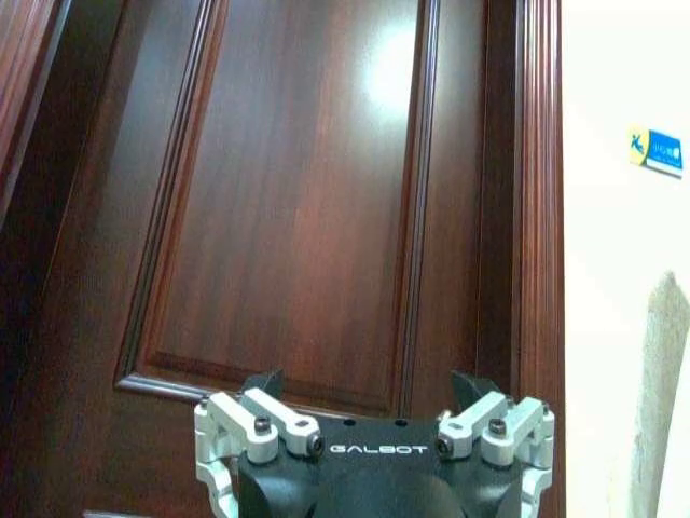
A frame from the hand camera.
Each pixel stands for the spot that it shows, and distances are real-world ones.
1. The spot at pixel <102, 83> is how far from the spot at pixel <490, 216>?
66.5 cm.
2. distance camera the spot at pixel <33, 341>
47.5 cm.
3. Can you tell me whether the spot at pixel <65, 198> or the spot at pixel <583, 29> is closer to the camera?
The spot at pixel <65, 198>.
4. How far away from the viewer does the spot at pixel <624, 233> sit?
60.2 cm.
